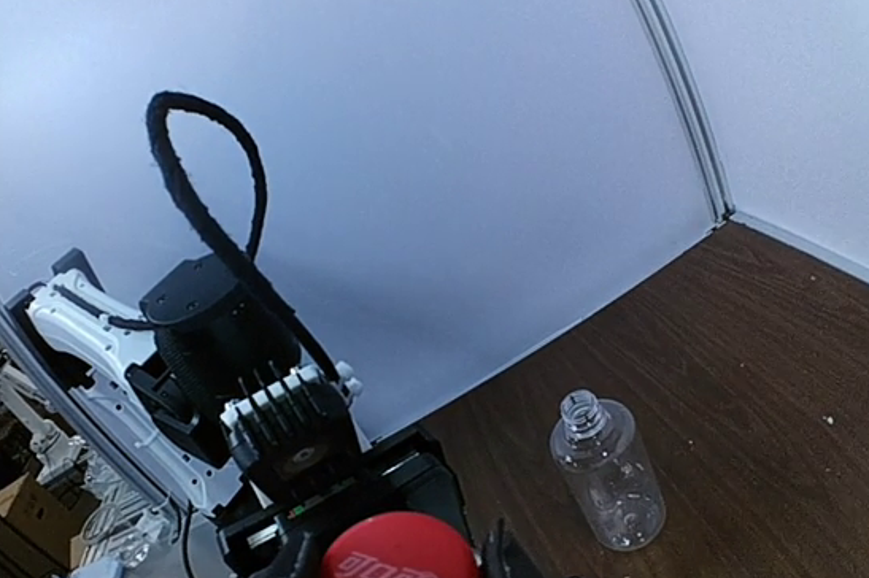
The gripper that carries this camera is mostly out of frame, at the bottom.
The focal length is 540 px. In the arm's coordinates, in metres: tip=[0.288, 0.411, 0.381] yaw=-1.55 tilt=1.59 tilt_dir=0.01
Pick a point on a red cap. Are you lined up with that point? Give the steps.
Red cap: pixel (401, 577)
Going straight down, the gripper lands: below the image
Gap right in the image: about 0.004 m
Gap up in the image: about -0.009 m, ignoring height (the point only appears above the landing spot because of the viewpoint)
Image right, in the arm's axes = (cos(yaw), sin(yaw)) = (cos(-1.55), sin(-1.55)) = (0.021, -1.000)
Image up, in the arm's axes = (-sin(yaw), cos(yaw)) = (1.000, 0.021)
Move = gap right * image right + gap up * image up = 0.004 * (0.021, -1.000) + (-0.009) * (1.000, 0.021) = (-0.009, -0.004) m
New position = tip + move = (0.288, 0.411) + (-0.009, -0.004) = (0.279, 0.407) m
Distance to move = sqrt((-0.009)^2 + (-0.004)^2) = 0.010 m
Lined up (within 0.02 m)? 0.010 < 0.02, so yes
